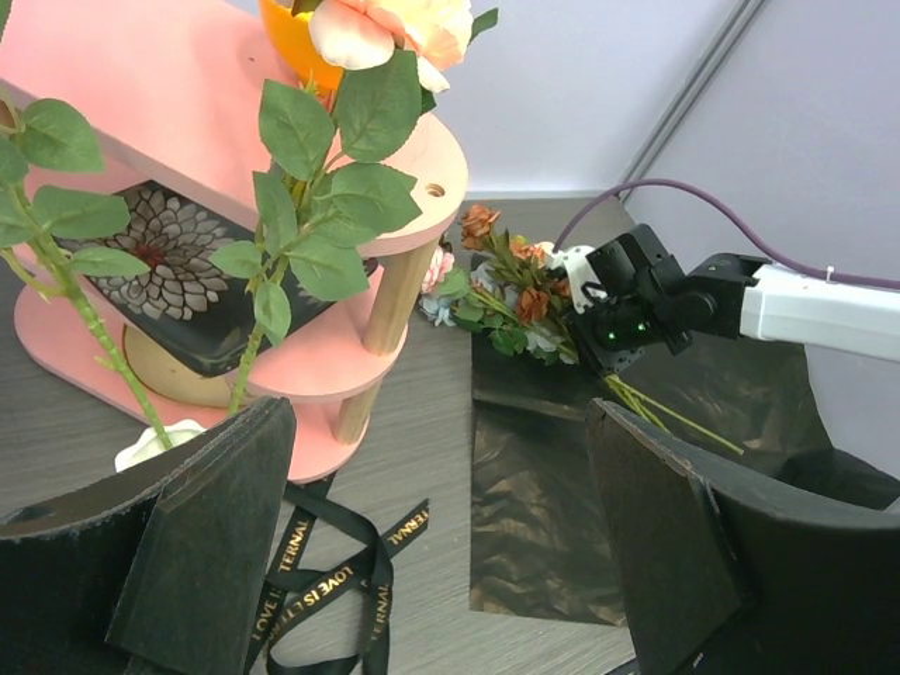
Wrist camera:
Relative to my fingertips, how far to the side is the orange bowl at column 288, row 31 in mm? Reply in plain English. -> Estimate: 90 millimeters to the left.
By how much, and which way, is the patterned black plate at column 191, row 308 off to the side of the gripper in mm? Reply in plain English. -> About 194 millimeters to the left.
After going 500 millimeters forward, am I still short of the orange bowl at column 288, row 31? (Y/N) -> N
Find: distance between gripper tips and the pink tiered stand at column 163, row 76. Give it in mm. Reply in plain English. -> About 309 millimeters straight-line.
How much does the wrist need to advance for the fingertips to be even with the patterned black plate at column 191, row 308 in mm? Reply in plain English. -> 208 millimeters more.
